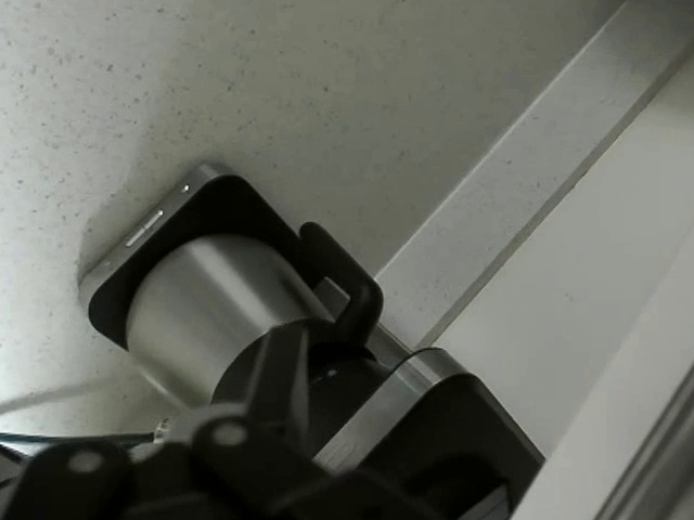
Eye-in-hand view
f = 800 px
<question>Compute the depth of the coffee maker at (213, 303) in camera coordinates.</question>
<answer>It's 605 mm away.</answer>
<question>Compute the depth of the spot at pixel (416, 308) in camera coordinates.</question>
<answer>It's 814 mm away.</answer>
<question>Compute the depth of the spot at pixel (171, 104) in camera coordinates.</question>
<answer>It's 631 mm away.</answer>
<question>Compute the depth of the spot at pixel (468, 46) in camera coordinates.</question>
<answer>It's 778 mm away.</answer>
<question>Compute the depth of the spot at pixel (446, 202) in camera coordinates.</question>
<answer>It's 857 mm away.</answer>
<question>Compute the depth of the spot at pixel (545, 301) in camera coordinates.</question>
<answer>It's 755 mm away.</answer>
